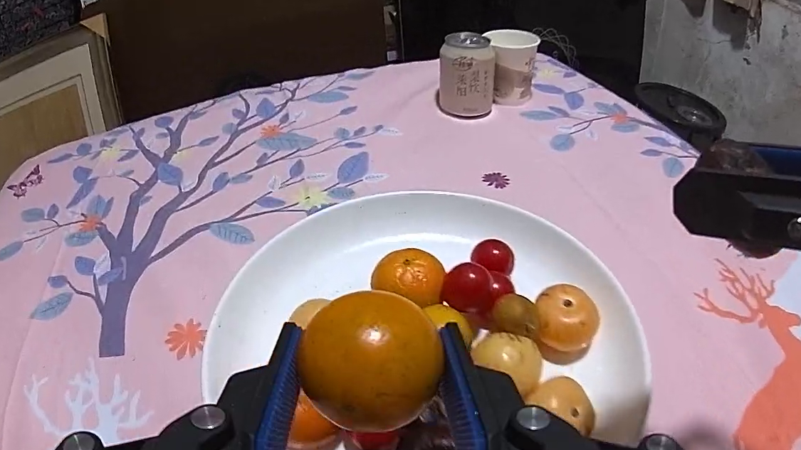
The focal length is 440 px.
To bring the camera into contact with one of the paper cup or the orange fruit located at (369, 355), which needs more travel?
the paper cup
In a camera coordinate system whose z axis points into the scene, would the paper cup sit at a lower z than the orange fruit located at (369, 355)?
no
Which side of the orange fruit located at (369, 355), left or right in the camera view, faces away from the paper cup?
left
